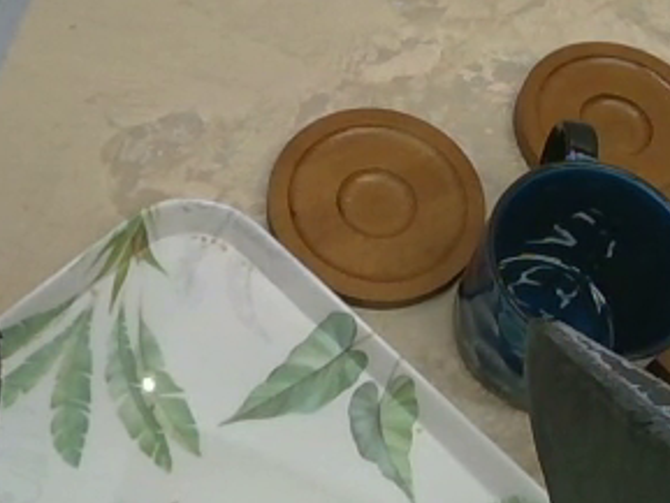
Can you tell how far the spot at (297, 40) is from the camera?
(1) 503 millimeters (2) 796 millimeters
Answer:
1
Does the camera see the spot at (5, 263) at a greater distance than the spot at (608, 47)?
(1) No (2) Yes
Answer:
1
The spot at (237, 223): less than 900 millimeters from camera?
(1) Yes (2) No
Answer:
1
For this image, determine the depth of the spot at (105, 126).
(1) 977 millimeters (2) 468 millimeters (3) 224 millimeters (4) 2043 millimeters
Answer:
2
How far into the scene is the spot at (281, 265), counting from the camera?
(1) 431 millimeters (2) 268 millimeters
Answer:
1
